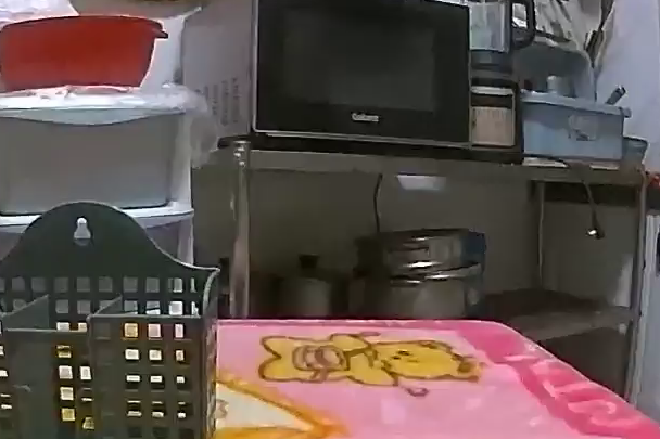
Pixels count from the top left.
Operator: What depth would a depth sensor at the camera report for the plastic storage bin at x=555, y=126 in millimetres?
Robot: 1398 mm
